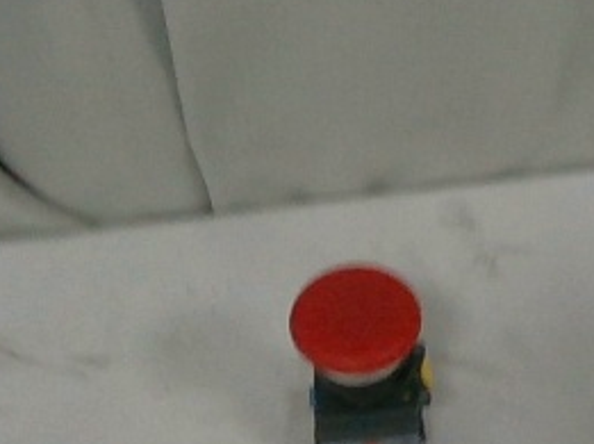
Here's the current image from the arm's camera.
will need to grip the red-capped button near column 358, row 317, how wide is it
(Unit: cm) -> My estimate is 3.7 cm.
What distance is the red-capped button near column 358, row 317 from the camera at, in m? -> About 0.262 m.
